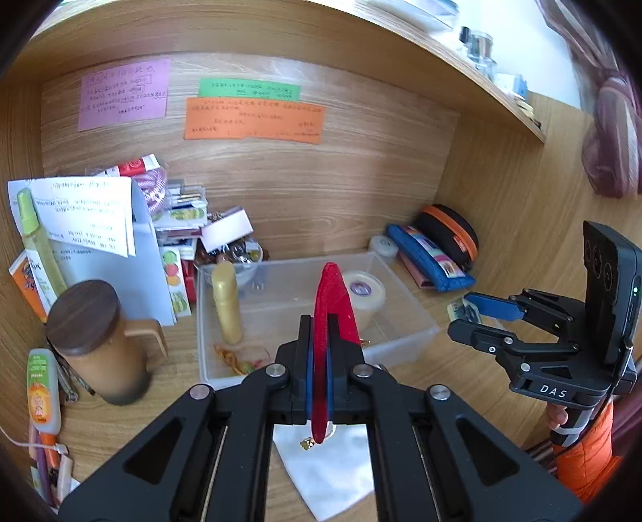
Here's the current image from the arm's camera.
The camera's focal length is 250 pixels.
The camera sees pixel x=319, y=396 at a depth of 8.4 cm.
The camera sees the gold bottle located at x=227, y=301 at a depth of 23.8 cm.
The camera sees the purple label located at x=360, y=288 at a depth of 31.8 cm.
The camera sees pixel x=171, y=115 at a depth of 24.7 cm.
